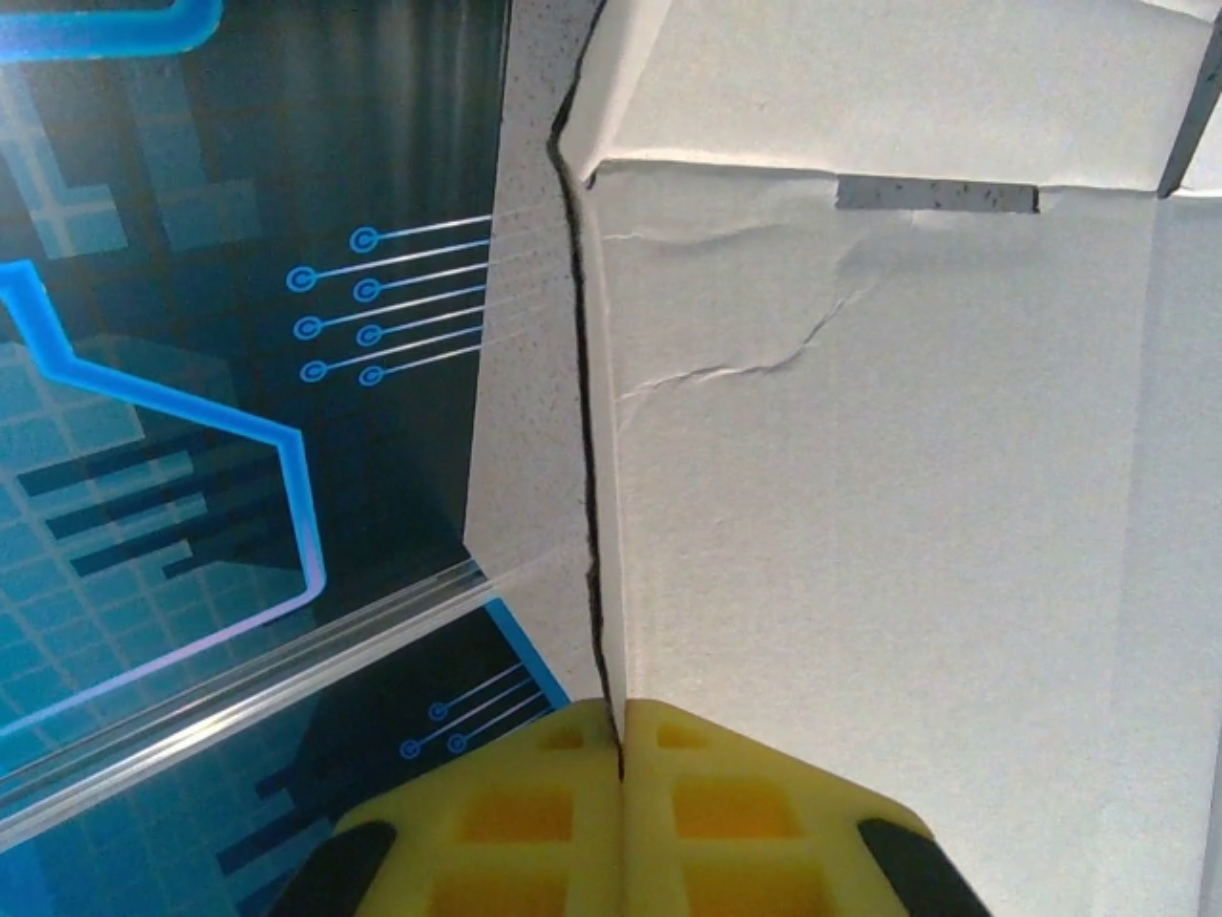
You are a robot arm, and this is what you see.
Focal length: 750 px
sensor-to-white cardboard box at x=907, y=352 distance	5.1 in
